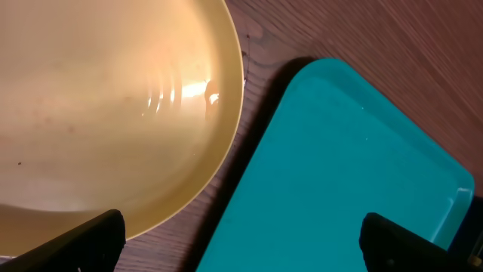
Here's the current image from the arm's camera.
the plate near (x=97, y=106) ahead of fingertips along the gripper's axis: 71 millimeters.
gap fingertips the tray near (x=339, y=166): 196 millimeters.
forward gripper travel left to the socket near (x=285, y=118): Not in frame.
